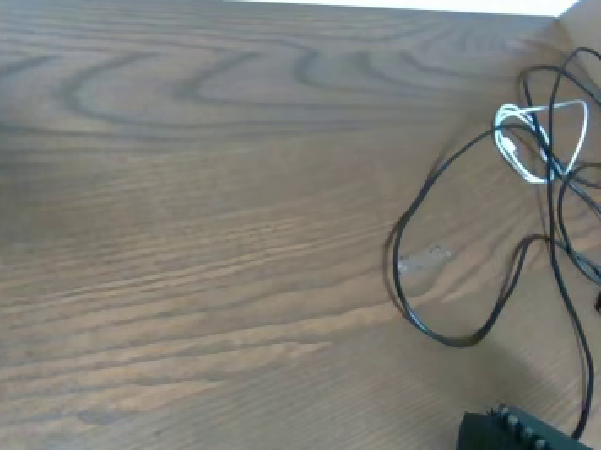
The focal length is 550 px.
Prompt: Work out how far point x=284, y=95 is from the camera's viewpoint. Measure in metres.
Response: 0.542

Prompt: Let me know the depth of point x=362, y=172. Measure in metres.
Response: 0.556

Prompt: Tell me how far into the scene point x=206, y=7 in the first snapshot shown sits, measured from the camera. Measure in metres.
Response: 0.533

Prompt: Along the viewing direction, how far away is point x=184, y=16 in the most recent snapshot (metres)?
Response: 0.514

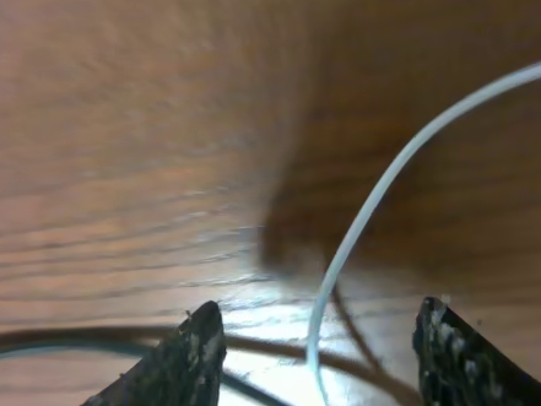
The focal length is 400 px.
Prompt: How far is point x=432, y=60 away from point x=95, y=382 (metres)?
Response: 0.144

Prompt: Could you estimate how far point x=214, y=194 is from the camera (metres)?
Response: 0.118

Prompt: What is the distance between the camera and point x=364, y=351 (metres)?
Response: 0.115

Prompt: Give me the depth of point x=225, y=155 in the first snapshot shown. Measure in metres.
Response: 0.475

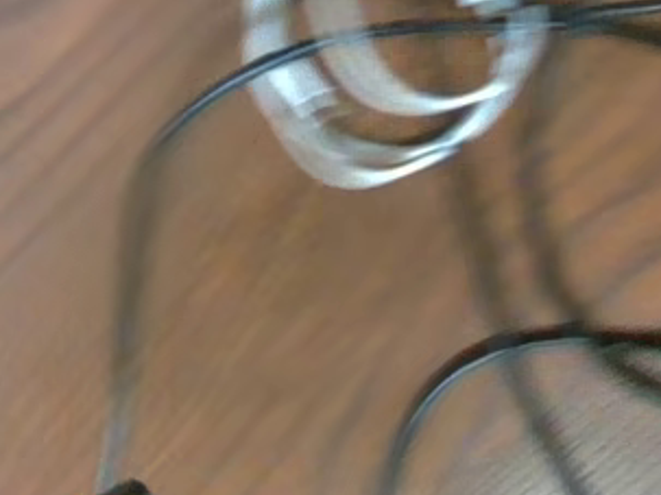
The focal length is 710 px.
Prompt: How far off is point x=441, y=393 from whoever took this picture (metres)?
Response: 0.263

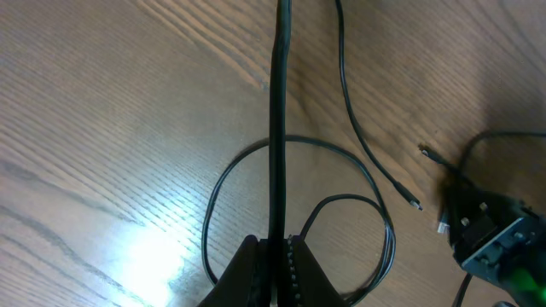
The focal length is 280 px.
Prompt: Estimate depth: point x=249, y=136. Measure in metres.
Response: 0.287

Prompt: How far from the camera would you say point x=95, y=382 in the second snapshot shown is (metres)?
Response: 0.138

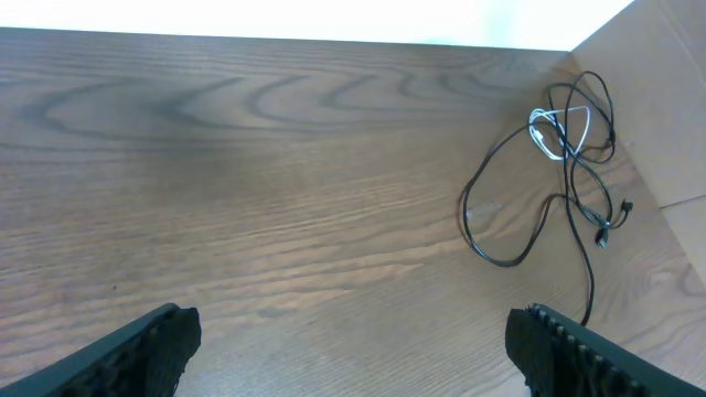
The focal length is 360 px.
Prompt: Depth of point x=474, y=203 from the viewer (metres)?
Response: 0.532

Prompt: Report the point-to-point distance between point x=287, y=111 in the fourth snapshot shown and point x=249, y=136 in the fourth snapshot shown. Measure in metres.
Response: 0.047

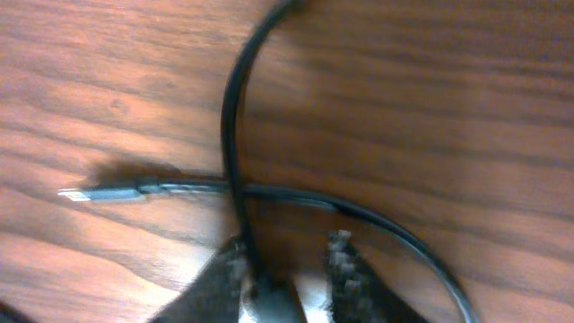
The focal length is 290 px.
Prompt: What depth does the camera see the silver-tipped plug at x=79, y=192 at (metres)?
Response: 0.108

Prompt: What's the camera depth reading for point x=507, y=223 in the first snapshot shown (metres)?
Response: 0.646

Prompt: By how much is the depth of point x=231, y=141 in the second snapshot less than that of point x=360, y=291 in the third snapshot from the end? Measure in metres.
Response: 0.199

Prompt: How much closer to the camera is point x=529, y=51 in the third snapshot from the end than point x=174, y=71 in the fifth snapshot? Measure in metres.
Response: 0.093

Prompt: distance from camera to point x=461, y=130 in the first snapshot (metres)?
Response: 0.671

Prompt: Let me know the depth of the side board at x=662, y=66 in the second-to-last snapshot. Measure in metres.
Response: 0.717

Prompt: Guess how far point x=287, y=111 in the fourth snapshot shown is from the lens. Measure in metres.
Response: 0.289

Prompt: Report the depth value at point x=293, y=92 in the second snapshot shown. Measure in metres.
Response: 0.108

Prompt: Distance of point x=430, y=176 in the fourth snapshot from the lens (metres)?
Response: 0.312

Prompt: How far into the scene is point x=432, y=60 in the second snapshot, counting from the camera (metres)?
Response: 0.098

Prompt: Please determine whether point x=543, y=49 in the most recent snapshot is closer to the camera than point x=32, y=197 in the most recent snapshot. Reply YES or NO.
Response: YES.

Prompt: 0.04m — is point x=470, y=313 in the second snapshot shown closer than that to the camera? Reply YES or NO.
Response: NO.

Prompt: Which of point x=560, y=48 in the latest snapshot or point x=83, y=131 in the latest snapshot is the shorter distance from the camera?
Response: point x=560, y=48 in the latest snapshot

